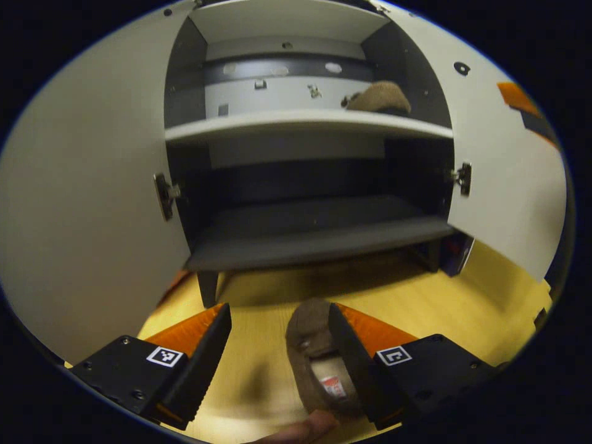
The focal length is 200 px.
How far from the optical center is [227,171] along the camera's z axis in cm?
46.8

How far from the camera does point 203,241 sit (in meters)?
0.28

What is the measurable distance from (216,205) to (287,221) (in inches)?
8.86

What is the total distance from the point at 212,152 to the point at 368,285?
49.3 centimetres

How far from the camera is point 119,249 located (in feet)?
0.35

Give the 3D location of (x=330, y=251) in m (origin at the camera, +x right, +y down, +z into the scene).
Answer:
(0.044, 0.043, 0.246)

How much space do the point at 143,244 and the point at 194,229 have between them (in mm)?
157

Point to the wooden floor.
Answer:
[439,309]

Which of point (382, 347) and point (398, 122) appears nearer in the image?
point (382, 347)

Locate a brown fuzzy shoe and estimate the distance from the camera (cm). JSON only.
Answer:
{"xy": [377, 98], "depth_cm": 24.0}

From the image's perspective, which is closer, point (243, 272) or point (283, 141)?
point (243, 272)

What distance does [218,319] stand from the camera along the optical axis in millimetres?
114

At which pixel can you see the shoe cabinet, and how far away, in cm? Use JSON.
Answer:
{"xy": [310, 123], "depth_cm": 24.0}

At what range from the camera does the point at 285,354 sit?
20.2cm

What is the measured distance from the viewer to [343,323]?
0.12 metres

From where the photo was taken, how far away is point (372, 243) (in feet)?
0.83

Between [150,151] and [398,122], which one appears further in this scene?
[398,122]

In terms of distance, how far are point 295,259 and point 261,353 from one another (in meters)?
0.15

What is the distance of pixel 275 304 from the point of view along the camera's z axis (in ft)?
0.97

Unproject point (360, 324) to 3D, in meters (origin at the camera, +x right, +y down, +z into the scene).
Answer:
(0.045, 0.077, 0.112)
